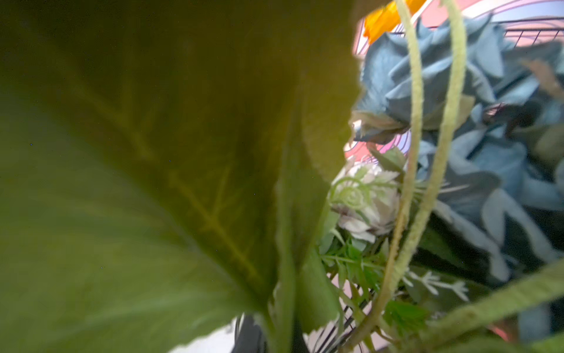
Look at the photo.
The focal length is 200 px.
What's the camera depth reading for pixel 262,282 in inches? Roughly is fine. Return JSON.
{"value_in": 3}
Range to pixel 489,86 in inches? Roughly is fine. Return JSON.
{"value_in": 3}
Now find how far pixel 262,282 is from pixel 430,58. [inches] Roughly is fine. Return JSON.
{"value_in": 5}
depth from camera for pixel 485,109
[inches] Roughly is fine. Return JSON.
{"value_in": 3}
